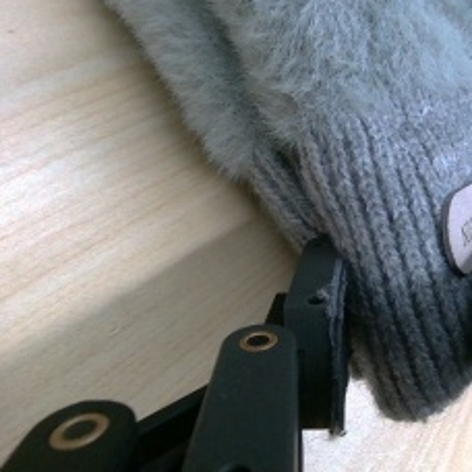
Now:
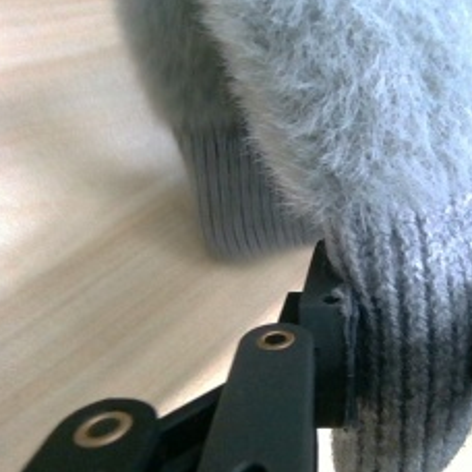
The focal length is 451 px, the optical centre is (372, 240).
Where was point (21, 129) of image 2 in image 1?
out of view
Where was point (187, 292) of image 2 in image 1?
[165, 216]
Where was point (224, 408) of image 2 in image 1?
on the gripper
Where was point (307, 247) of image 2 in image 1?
hidden
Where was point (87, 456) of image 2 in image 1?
on the gripper
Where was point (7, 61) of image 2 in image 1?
out of view
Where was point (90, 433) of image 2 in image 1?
on the gripper
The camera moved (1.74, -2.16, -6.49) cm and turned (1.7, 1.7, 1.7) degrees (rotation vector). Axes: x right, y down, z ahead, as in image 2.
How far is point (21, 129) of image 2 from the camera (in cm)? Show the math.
Match in image 1: out of view, so can't triangulate
Depth ≈ 16.0 cm
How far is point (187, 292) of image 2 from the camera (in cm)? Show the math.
Match in image 1: (165, 216)
Lens distortion: small
With the camera's turn undone = (165, 216) rotated by (-1.7, -1.7, -1.7) degrees = (148, 236)
Parallax in y = 236 − 292 = -56 px
Pixels from centre = 236 − 240 = -4 px
Depth = (focal length × move down − pixels from centre × move ahead) ÷ parallax = (451 × (-2.16) − (-4) × (-6.49)) ÷ (-56) = (-974.16 − 25.96) ÷ (-56) = -1000.12 ÷ (-56) = 17.9 cm
